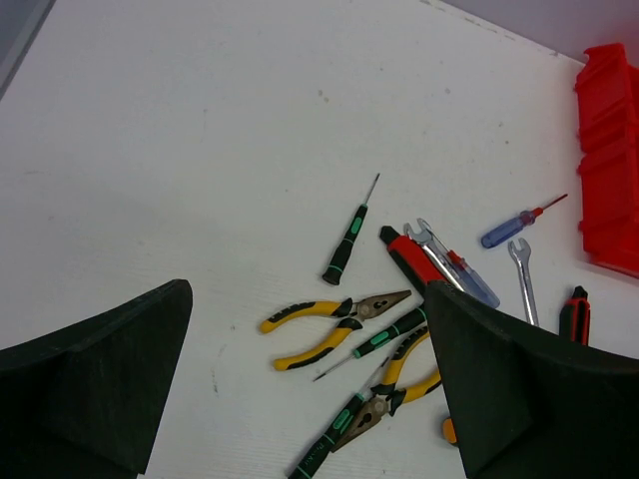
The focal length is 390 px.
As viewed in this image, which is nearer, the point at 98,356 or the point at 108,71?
the point at 98,356

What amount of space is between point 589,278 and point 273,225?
41.7 centimetres

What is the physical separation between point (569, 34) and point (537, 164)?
0.228 metres

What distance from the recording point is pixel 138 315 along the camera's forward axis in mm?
108

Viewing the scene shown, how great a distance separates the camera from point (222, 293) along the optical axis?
37.2cm

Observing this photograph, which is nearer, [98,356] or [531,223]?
[98,356]

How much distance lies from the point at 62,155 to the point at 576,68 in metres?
0.726

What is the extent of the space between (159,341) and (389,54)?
504 mm

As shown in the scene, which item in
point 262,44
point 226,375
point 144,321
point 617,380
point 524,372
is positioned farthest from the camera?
point 262,44

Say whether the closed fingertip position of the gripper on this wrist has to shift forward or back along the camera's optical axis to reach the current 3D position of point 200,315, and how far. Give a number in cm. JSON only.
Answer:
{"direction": "forward", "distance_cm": 21.1}

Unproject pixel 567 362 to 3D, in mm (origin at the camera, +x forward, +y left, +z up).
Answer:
(67, -43, -20)

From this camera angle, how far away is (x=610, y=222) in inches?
18.90

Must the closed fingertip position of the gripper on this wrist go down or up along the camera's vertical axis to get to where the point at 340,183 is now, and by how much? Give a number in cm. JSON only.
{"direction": "up", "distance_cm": 8.7}

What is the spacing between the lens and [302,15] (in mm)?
490

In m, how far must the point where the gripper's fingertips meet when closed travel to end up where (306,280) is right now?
0.249

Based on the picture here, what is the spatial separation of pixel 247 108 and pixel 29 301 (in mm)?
280

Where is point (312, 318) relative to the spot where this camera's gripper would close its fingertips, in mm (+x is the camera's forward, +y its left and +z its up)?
(239, 4, -57)

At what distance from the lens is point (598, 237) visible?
19.51 inches

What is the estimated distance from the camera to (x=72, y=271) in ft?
1.120

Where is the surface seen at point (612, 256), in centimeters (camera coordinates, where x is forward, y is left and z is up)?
(48.0, -36.2, -1.4)

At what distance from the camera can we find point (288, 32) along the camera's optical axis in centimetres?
47.7

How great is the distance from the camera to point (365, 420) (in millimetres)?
371

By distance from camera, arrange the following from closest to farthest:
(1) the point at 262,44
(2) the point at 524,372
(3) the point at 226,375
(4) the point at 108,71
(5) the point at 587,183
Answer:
(2) the point at 524,372
(3) the point at 226,375
(4) the point at 108,71
(1) the point at 262,44
(5) the point at 587,183

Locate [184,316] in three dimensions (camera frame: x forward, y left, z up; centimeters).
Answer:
(14.4, 5.1, -2.6)

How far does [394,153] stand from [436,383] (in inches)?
10.45

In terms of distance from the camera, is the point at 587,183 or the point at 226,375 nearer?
the point at 226,375

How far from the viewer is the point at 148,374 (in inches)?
4.46
